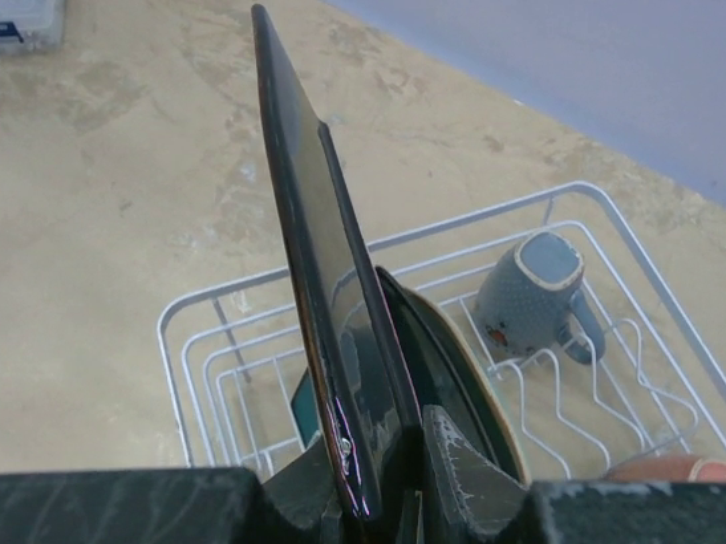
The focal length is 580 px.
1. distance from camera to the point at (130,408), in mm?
425 millimeters
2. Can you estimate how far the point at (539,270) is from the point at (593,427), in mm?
147 millimeters
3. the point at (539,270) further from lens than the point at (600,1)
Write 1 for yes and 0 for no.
0
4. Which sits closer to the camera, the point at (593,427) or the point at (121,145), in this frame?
the point at (593,427)
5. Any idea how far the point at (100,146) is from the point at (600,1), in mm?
465 millimeters
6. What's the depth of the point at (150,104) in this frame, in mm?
570 millimeters
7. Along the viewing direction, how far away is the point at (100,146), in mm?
541 millimeters
